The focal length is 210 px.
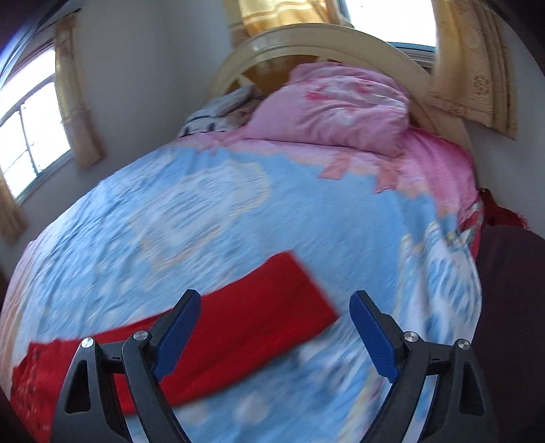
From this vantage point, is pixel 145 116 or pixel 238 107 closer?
pixel 238 107

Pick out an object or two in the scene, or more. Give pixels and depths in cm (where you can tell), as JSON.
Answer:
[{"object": "cream headboard", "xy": [317, 37]}, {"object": "blue bedspread", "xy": [204, 211], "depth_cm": 34.5}, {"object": "pink quilt", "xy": [337, 106], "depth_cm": 49.0}]

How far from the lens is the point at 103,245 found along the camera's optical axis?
30.9 centimetres

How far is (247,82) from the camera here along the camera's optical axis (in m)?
1.010

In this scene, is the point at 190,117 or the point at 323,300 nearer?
the point at 323,300

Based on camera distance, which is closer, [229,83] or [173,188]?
[173,188]

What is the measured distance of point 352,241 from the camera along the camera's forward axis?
25.4 cm

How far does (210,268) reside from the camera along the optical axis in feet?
0.825

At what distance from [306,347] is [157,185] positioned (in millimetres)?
498

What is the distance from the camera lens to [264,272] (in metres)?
0.235

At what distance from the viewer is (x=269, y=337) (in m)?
0.175

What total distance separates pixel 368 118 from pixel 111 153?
2.037 metres

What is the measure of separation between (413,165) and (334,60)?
2.304 ft

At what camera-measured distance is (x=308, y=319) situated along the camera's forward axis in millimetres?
182

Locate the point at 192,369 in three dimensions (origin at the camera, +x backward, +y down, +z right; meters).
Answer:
(-0.154, 0.126, -0.077)

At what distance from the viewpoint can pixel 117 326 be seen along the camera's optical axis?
18.6 centimetres

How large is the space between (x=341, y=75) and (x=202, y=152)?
1.826 ft

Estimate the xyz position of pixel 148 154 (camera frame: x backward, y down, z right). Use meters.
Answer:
(-0.784, -0.366, -0.581)
